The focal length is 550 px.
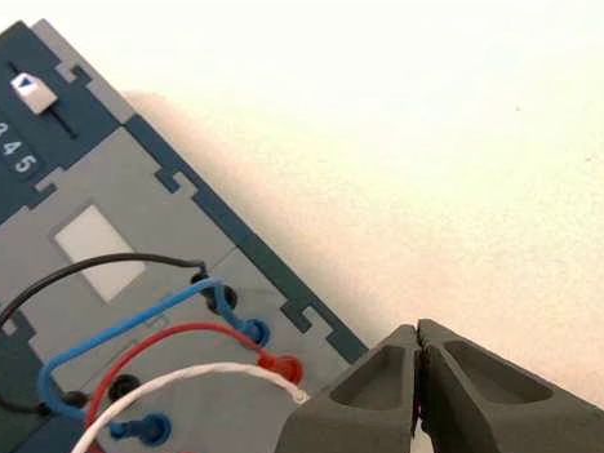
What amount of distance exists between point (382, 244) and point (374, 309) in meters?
0.041

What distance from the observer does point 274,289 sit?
0.249 m

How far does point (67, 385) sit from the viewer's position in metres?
0.255

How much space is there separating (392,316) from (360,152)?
0.112m

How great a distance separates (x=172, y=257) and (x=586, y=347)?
8.87 inches

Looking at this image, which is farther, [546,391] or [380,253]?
[380,253]

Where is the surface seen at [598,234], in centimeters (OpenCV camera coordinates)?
(17.7, 0.4, 30.6)

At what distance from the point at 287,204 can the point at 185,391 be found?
15.5 centimetres

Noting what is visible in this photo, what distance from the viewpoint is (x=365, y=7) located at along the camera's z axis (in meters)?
0.406

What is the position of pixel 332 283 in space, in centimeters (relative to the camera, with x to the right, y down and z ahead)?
(2.0, 3.5, 33.7)

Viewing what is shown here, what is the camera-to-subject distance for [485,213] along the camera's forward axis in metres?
0.328

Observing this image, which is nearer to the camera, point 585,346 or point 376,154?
point 585,346

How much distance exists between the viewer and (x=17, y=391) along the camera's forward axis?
25.9cm

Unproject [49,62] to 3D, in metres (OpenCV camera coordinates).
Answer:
(-0.138, -0.091, 0.332)

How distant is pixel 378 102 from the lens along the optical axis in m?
0.375

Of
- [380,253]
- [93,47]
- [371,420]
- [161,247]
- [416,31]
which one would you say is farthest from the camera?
[93,47]

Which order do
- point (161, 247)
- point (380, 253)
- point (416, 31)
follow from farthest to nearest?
point (416, 31) → point (380, 253) → point (161, 247)

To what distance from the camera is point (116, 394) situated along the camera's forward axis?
246 millimetres

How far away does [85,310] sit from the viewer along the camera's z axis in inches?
10.51

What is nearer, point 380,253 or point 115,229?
point 115,229

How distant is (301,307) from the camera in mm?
243

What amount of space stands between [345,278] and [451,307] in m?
0.067

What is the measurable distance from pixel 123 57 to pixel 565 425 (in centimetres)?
43.4
